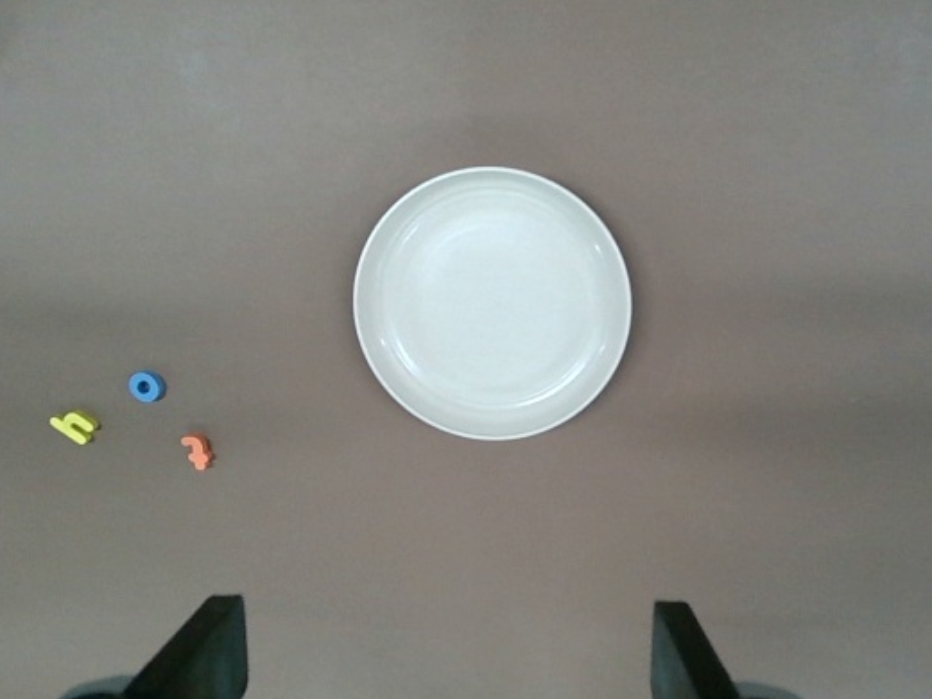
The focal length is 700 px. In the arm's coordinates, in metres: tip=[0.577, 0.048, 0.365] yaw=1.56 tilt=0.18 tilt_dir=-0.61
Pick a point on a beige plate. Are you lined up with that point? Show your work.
Beige plate: at (493, 305)
Where the gripper would land: (531, 315)
Offset right in the image ~ -0.028 m
Offset up in the image ~ 0.007 m
Image right, in the arm's axes = (cos(yaw), sin(yaw)) = (cos(1.56), sin(1.56)) = (0.011, 1.000)
Image up, in the arm's axes = (-sin(yaw), cos(yaw)) = (-1.000, 0.011)
Move = offset right * image right + offset up * image up = -0.028 * (0.011, 1.000) + 0.007 * (-1.000, 0.011) = (-0.007, -0.028) m
New position = tip + move = (0.577, 0.048) + (-0.007, -0.028) = (0.570, 0.020) m
Distance to move = sqrt((-0.007)**2 + (-0.028)**2) = 0.029 m
Lined up (within 0.02 m)? 0.029 >= 0.02, so no
